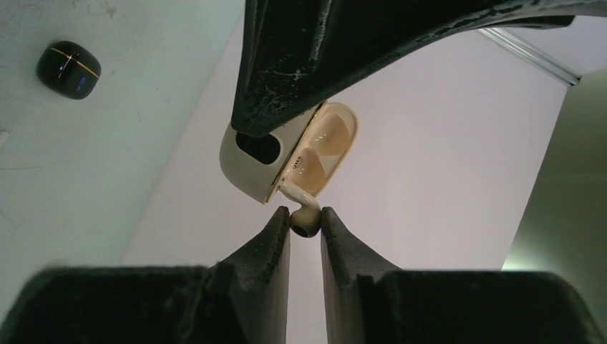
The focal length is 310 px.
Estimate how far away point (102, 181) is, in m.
0.44
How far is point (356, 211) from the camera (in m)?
0.78
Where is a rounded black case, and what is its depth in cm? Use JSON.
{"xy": [69, 69], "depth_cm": 24.9}
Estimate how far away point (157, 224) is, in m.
0.71
